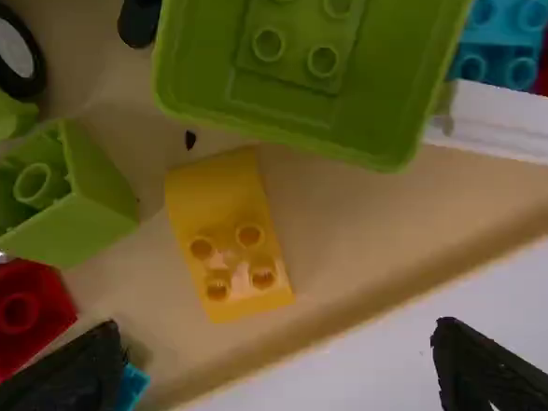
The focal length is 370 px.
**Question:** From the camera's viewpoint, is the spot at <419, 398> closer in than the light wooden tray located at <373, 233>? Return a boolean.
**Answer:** False

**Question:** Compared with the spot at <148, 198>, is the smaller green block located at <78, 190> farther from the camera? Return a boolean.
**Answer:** False

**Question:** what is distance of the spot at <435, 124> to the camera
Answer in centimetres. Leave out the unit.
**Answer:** 10.1

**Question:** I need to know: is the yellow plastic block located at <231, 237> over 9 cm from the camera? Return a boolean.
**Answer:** True

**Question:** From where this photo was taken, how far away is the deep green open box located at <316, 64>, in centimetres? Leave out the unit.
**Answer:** 10.6

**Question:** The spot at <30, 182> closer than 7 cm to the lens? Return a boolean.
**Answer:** False

